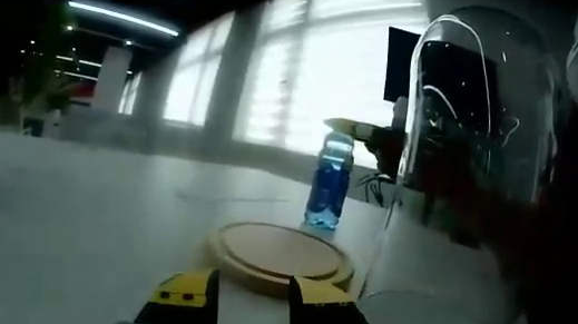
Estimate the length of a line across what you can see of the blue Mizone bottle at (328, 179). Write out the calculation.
Actual size ≈ 7.1 cm
Endpoints: (314, 176), (349, 185)
Apparent size = √((349 − 314)² + (185 − 176)²) = 36 px
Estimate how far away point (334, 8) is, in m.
1.611
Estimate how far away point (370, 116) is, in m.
1.389
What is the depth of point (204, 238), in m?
0.277
